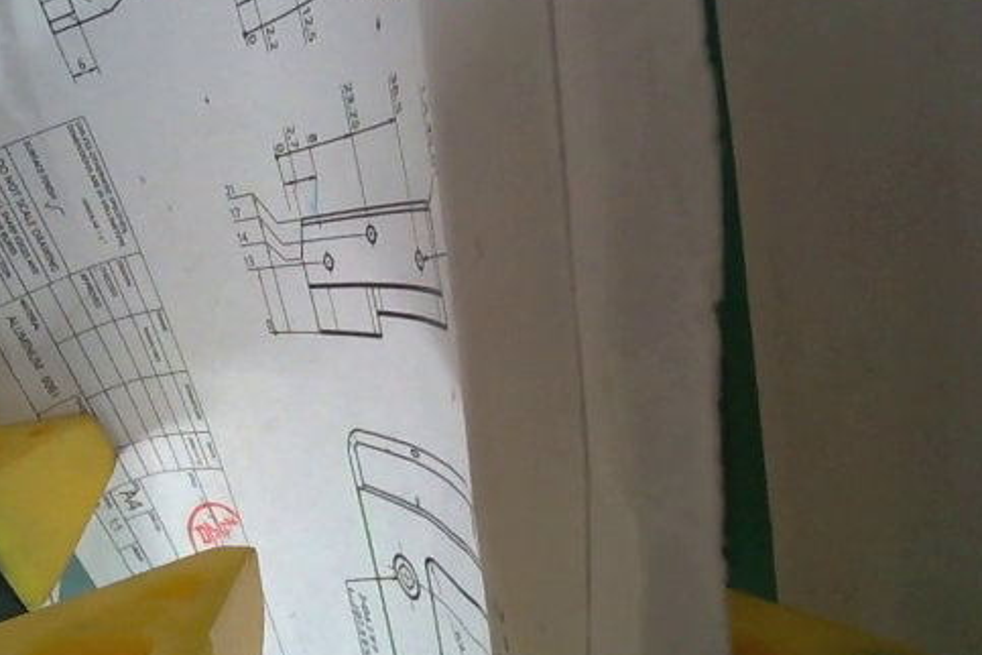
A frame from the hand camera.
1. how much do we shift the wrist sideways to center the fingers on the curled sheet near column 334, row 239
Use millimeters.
9 left
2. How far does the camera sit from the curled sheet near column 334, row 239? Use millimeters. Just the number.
137
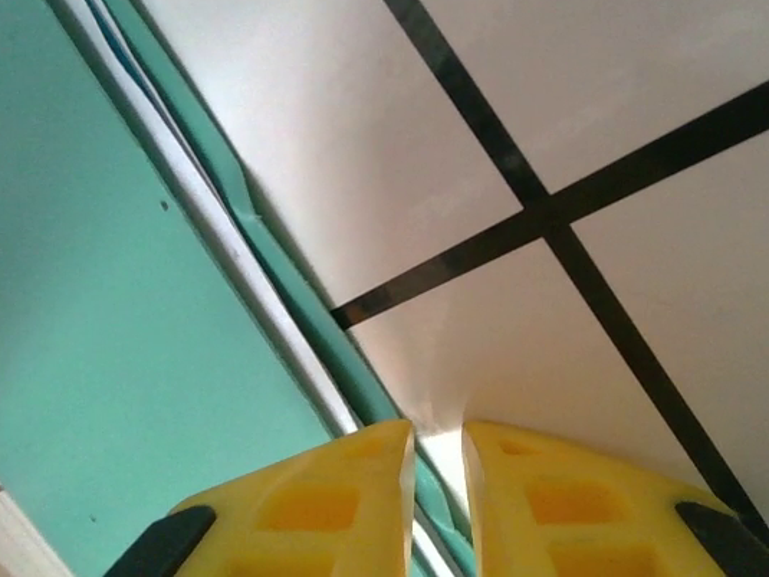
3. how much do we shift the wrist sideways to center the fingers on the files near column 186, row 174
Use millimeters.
43 left
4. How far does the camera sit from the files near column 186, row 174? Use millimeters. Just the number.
94
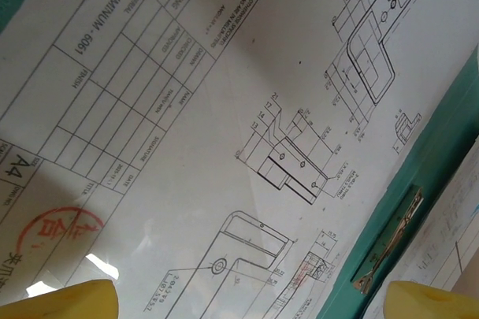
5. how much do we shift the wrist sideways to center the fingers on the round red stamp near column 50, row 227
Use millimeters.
61 left
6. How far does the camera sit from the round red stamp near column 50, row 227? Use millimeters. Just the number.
94
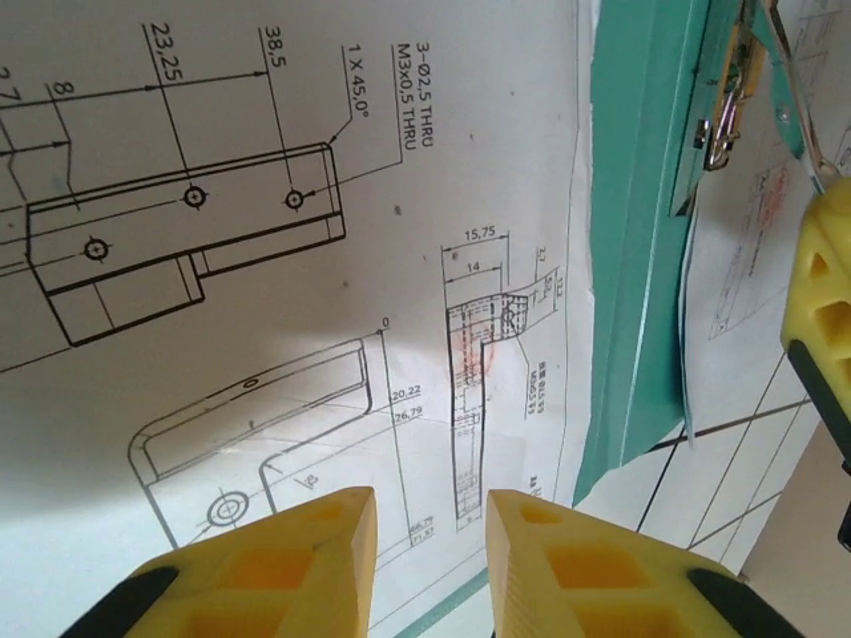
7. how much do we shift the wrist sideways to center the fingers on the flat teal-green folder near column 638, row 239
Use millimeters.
65 right
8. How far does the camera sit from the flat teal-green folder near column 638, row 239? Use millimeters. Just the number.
162
